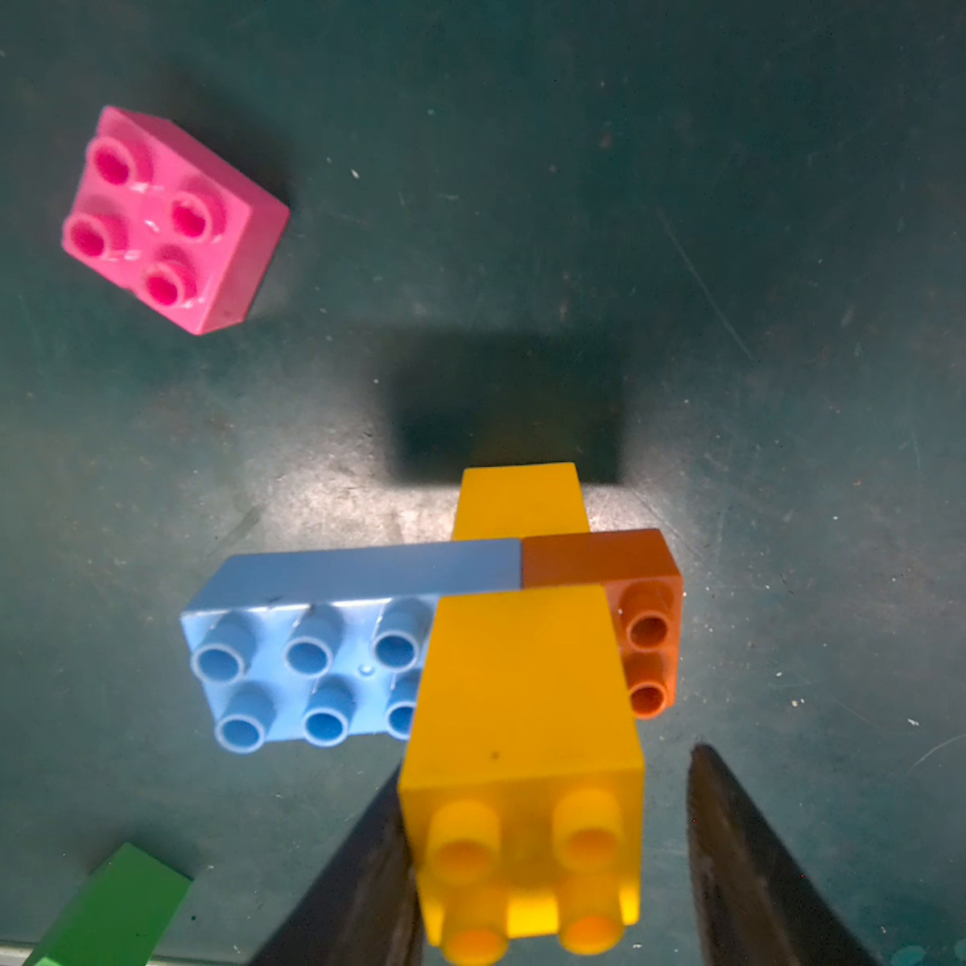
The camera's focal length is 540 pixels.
Query: Is the joined bricks located at x=515, y=668 less than 1.2 cm from the gripper's fingertips?
Result: No.
